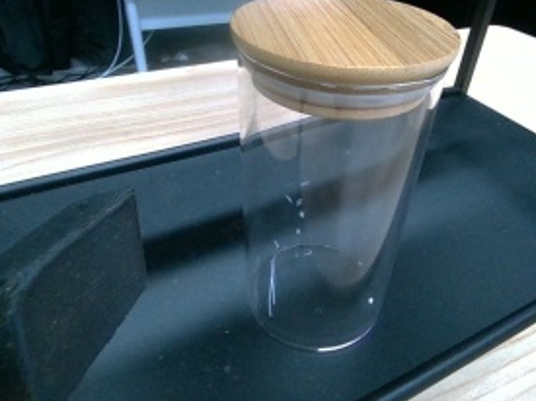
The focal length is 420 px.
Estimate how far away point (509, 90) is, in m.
0.438
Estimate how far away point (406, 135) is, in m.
0.123
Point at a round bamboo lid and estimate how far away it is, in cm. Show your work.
Pixel: (347, 39)
Edges: (230, 30), (455, 52)
Span in pixels = sqrt((455 - 230)^2 + (52 - 30)^2) = 226 px
Actual span: about 6.1 cm
Distance from the camera = focal length * actual span / span in pixels = 420 * 6.1 / 226 = 11.3 cm
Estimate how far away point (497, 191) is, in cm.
27.6
